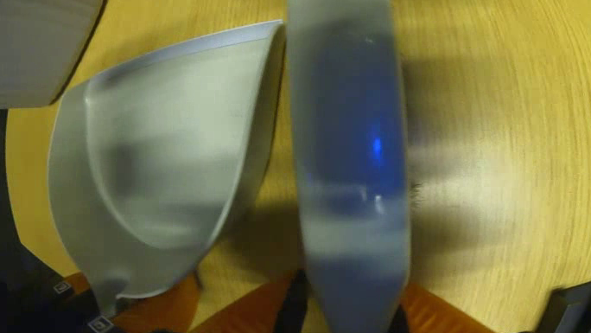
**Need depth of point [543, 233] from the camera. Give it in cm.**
9.5cm

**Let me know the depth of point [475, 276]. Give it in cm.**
10.9cm

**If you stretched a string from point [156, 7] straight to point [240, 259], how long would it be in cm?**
22.7cm

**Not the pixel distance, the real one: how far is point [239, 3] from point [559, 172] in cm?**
21.5cm

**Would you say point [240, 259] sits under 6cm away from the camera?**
No

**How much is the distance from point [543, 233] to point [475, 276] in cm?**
4.6cm

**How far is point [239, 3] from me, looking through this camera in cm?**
14.4cm

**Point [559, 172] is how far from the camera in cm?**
9.1cm

